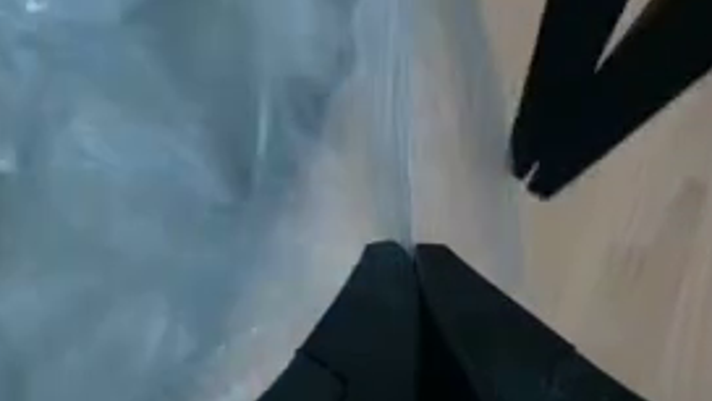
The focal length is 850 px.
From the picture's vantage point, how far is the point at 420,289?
0.090m

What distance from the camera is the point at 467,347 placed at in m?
0.077

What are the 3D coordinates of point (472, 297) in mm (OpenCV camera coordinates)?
(12, 10, 88)

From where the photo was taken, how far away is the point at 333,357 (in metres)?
0.074

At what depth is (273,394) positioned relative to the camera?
68 mm

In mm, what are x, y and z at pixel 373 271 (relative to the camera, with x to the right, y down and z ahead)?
(2, 8, 95)

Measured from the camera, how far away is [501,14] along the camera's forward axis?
0.436 m

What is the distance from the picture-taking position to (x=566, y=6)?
0.119 meters

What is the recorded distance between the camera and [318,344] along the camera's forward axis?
76 mm

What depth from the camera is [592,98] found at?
0.407 feet

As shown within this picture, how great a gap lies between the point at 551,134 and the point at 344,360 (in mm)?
68

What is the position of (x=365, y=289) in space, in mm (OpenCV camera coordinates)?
(1, 9, 89)

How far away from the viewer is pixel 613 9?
0.384ft
